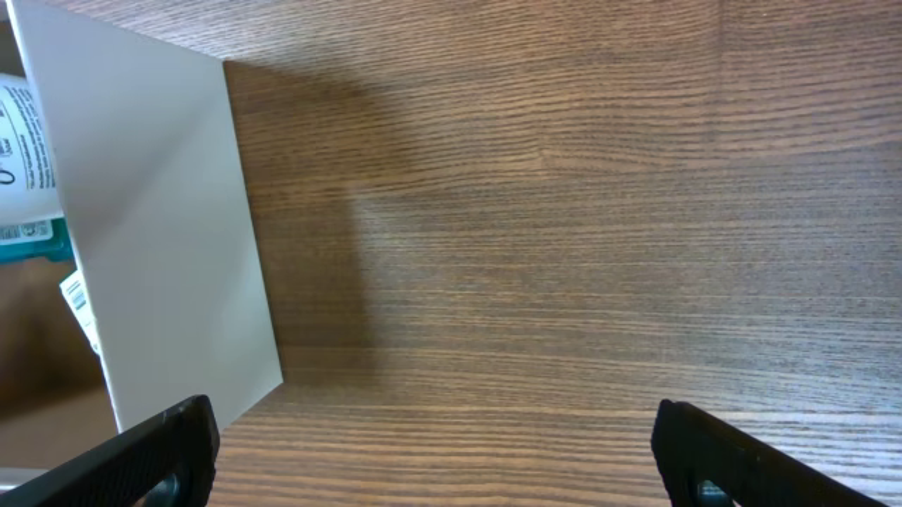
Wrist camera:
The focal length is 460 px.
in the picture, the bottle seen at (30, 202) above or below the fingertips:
above
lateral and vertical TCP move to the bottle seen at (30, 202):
left: 15 cm, up: 2 cm
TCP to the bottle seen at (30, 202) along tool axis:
8 cm
